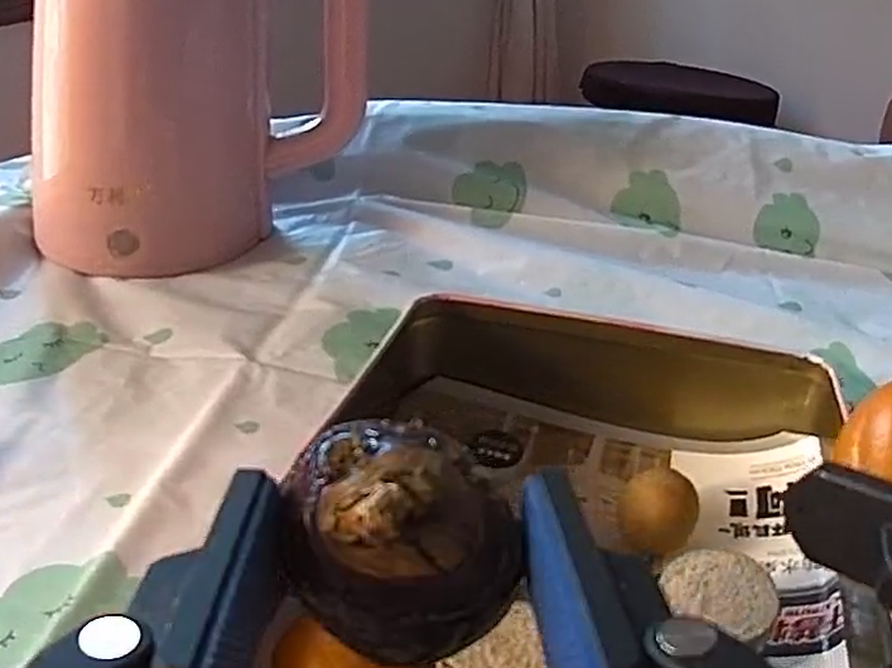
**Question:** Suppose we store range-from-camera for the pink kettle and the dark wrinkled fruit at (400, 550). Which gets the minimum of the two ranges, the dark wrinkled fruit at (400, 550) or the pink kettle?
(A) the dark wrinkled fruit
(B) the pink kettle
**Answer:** (A) the dark wrinkled fruit

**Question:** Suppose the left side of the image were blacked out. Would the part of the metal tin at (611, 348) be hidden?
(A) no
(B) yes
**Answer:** (A) no

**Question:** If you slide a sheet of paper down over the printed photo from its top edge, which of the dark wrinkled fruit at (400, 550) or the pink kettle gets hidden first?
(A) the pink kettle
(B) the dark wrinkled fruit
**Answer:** (A) the pink kettle

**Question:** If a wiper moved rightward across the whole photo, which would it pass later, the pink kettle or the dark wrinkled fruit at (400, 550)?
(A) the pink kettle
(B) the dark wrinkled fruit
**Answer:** (B) the dark wrinkled fruit

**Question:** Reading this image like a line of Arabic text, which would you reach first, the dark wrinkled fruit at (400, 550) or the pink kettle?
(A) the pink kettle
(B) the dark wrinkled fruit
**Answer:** (B) the dark wrinkled fruit

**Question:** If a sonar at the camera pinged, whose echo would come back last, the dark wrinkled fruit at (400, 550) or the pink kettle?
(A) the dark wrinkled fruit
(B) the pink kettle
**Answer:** (B) the pink kettle

